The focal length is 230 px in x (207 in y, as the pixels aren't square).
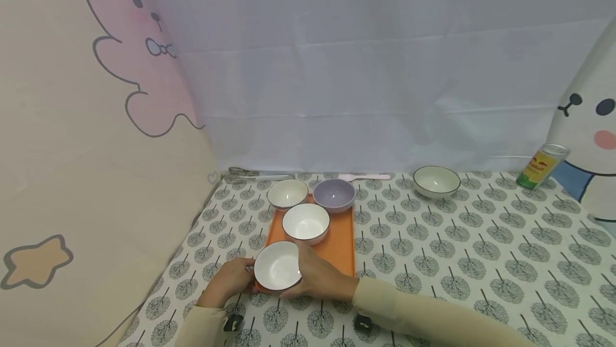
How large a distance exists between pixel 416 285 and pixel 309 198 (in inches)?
12.88

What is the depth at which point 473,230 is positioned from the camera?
21.04 inches

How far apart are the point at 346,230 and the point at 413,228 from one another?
0.162 metres

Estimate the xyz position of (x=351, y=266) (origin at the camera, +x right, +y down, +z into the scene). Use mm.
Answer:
(91, 225, 502)

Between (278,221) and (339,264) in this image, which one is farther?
(278,221)

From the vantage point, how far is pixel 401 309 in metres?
0.349

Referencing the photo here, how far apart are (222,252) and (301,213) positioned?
229mm

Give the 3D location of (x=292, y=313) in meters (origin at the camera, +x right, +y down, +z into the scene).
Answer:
(-0.033, 0.307, 0.454)

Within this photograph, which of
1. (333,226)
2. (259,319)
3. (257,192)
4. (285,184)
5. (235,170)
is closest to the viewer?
(259,319)

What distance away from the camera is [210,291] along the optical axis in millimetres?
394

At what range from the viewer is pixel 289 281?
0.450m

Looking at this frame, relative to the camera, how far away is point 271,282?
1.479ft

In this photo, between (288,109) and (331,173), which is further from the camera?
(331,173)

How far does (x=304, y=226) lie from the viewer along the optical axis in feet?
1.926

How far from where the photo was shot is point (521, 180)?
24.03 inches

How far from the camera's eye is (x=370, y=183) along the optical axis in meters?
0.697

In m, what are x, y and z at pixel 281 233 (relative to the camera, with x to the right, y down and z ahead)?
(-0.069, 0.169, 0.579)

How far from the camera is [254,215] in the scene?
0.660 meters

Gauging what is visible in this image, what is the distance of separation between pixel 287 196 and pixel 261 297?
0.905 ft

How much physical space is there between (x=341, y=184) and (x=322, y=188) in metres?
0.053

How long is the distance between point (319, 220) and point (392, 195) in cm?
22.7

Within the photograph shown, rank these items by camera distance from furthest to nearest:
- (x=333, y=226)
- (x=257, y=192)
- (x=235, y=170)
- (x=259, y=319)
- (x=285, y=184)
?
(x=235, y=170), (x=257, y=192), (x=285, y=184), (x=333, y=226), (x=259, y=319)
